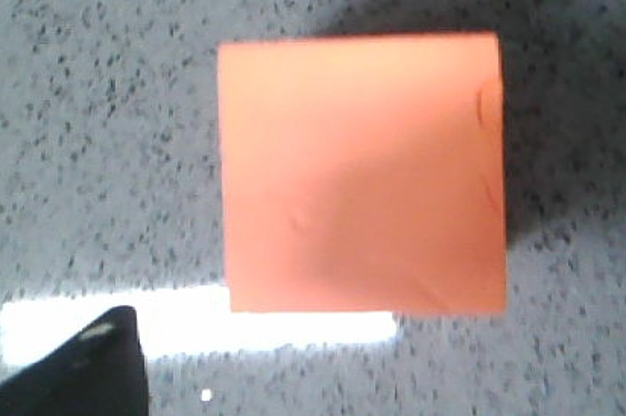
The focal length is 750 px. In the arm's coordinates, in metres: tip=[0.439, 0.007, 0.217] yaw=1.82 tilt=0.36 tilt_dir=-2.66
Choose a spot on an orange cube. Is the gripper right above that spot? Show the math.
Orange cube: pixel (365, 190)
Going straight down, the gripper lands at: (434, 294)
Error right in the image: about -0.015 m
Error up in the image: about 0.022 m
Image right, in the arm's axes = (cos(yaw), sin(yaw)) = (cos(1.82), sin(1.82)) = (-0.247, 0.969)
Image up, in the arm's axes = (-sin(yaw), cos(yaw)) = (-0.969, -0.247)
Move = error right * image right + error up * image up = -0.015 * (-0.247, 0.969) + 0.022 * (-0.969, -0.247) = (-0.018, -0.020) m
Goal = tip + move = (0.439, 0.007) + (-0.018, -0.020) = (0.421, -0.013) m
Distance to move = sqrt((-0.018)^2 + (-0.020)^2) = 0.027 m
Lined up (within 0.02 m)? 0.027 >= 0.02, so no
